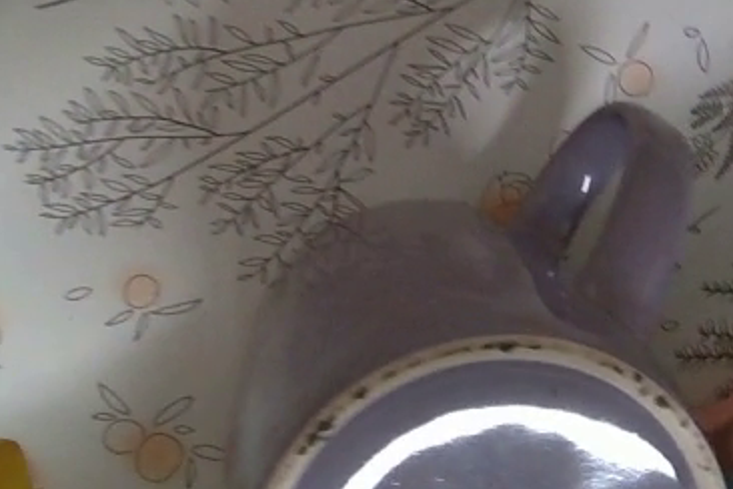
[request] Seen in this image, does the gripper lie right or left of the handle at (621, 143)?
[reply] left
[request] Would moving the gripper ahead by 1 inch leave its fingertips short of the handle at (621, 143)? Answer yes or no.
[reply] yes
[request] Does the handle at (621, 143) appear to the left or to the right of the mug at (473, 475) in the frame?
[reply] right
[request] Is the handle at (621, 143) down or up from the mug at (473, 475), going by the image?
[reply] up
